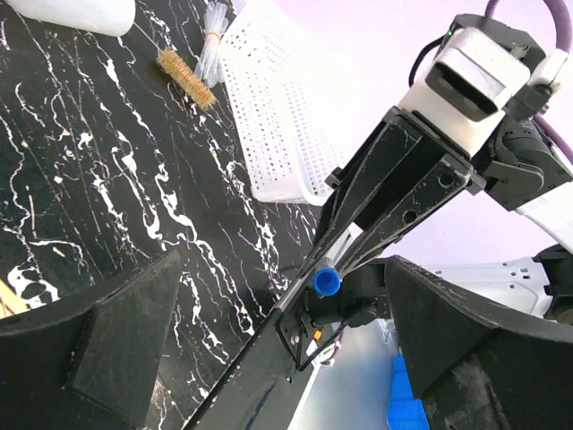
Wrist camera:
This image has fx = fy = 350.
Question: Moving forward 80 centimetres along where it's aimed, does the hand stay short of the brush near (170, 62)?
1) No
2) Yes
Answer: 1) No

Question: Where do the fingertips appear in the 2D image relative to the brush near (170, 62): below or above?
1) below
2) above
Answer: 1) below

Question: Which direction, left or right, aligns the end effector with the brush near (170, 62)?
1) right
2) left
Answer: 2) left

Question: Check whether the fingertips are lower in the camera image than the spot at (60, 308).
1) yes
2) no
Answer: 2) no

